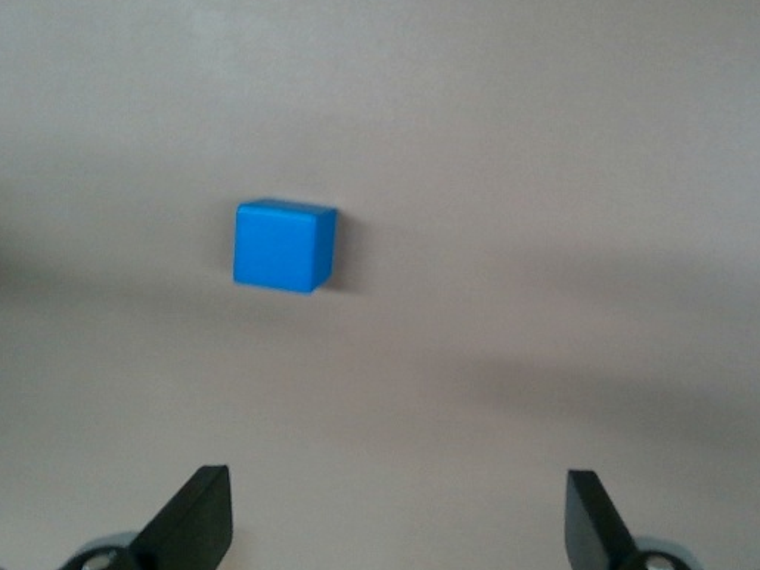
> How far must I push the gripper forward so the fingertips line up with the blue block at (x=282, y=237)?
19.0 centimetres
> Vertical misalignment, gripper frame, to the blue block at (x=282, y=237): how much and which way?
6.1 centimetres up
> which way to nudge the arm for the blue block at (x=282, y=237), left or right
Left
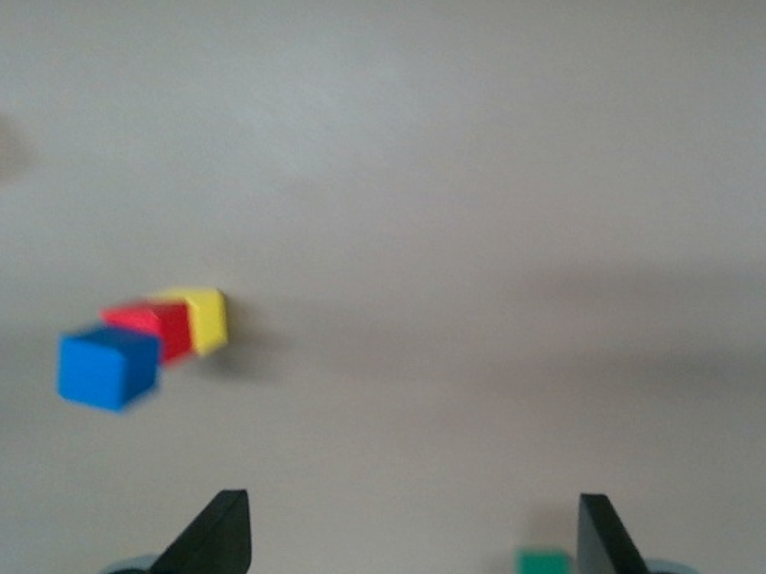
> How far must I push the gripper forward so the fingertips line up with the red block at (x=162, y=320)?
29.7 centimetres
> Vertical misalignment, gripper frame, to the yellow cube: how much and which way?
2.2 centimetres up
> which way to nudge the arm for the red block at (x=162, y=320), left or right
Left
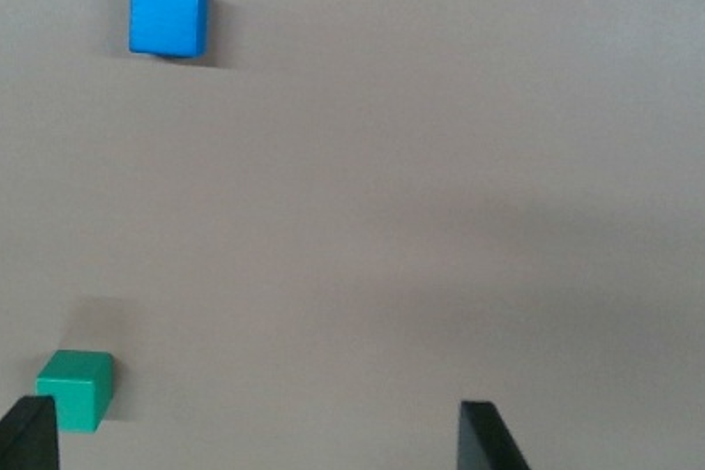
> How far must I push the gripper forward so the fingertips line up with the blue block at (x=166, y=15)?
35.3 centimetres
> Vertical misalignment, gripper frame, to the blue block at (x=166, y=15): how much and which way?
13.2 centimetres up
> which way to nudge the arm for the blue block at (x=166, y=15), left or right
Left
